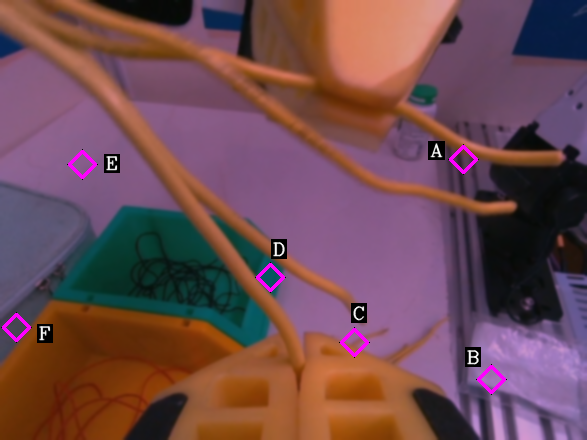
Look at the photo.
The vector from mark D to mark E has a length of 409 mm.
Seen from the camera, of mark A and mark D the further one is mark A.
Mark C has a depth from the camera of 355 mm.
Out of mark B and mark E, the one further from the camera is mark E.
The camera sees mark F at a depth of 299 mm.
